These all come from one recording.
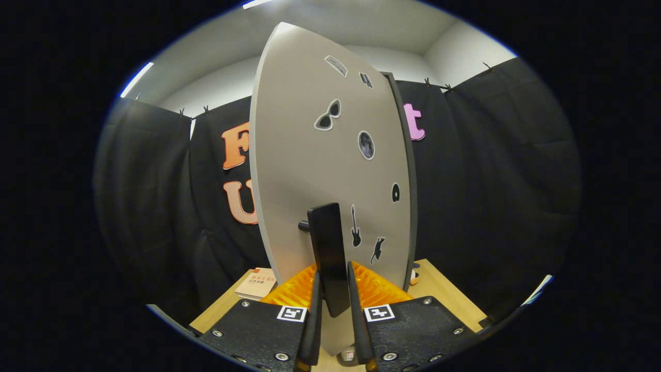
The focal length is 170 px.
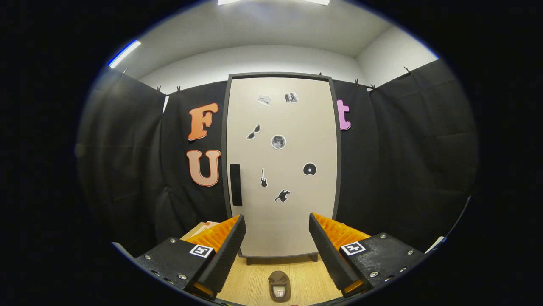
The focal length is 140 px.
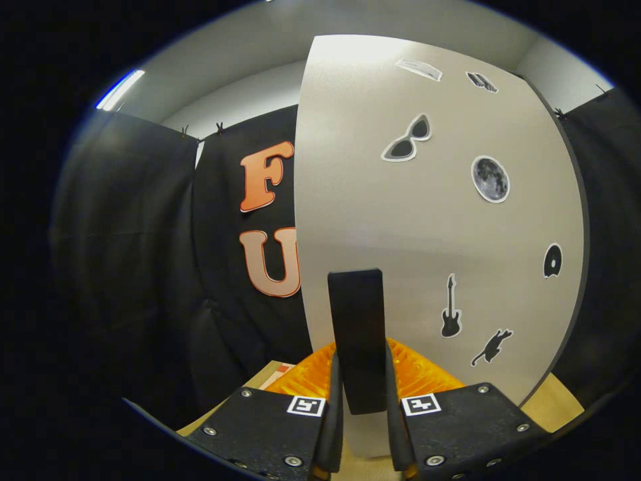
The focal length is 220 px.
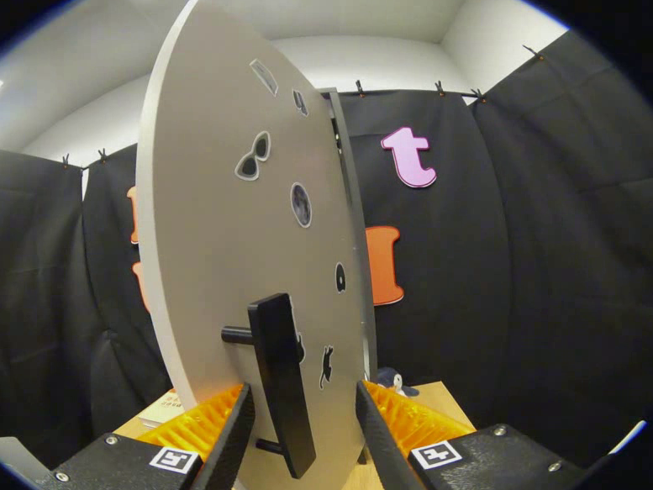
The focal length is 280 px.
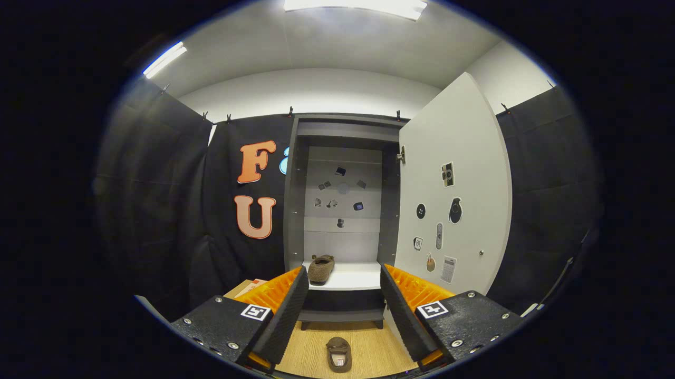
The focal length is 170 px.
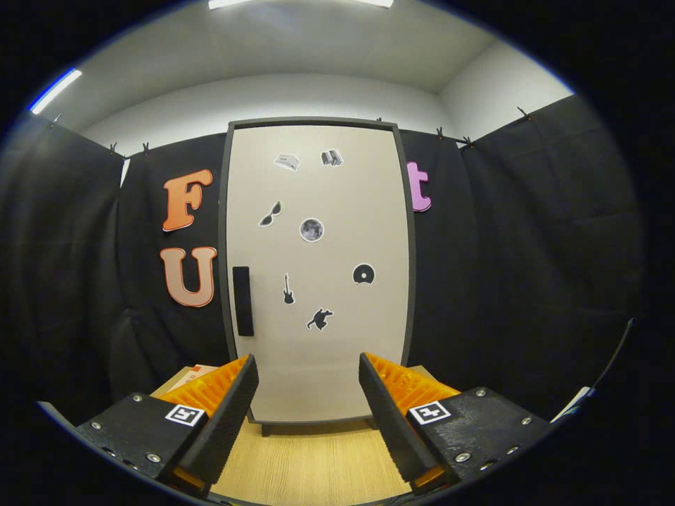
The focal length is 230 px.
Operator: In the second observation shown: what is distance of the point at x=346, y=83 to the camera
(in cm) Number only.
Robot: 101.5
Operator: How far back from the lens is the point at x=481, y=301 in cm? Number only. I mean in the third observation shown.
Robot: 15.8
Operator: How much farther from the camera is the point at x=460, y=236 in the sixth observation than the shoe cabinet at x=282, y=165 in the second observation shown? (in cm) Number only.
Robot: 73.0
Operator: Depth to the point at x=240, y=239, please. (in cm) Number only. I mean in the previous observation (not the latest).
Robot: 90.1
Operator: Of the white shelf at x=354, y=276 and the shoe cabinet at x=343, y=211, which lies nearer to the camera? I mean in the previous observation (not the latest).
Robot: white shelf
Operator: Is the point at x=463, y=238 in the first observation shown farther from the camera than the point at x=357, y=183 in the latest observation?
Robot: yep
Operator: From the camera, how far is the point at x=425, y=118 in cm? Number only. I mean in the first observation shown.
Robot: 93.0
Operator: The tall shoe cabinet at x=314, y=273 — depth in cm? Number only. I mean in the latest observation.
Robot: 41.1
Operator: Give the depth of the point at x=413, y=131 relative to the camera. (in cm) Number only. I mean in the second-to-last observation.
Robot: 41.3
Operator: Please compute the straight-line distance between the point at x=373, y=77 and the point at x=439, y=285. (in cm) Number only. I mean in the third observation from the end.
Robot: 114.5
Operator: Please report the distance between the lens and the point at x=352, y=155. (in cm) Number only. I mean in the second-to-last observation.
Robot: 79.7
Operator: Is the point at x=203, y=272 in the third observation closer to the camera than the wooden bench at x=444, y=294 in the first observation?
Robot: nope
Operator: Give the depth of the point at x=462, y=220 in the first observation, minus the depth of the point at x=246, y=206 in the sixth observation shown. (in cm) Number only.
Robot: 56.5
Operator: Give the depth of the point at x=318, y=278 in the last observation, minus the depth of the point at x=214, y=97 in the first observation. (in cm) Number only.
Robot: -40.6
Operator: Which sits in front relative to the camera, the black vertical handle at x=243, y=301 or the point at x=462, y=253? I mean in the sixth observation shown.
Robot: black vertical handle at x=243, y=301
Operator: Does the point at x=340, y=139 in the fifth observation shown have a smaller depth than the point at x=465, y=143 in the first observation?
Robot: yep
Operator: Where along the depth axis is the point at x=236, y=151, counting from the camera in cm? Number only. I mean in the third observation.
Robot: 89.2
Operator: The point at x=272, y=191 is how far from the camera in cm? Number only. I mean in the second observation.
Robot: 41.4
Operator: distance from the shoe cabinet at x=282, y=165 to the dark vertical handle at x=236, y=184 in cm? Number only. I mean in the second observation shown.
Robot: 15.2
